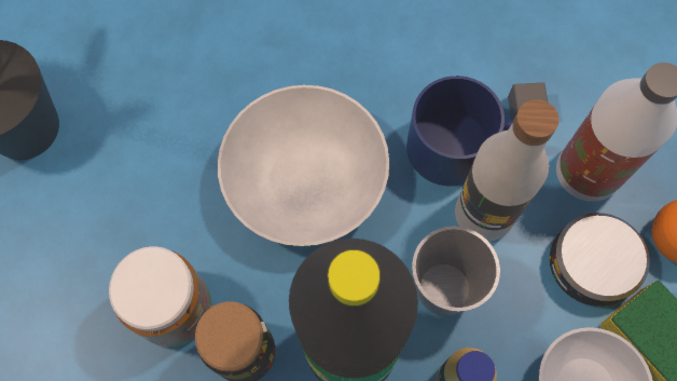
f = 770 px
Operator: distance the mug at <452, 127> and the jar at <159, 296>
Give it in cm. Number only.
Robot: 35.2
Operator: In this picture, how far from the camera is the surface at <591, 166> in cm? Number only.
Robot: 72.5
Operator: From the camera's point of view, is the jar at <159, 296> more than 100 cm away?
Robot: Nope.
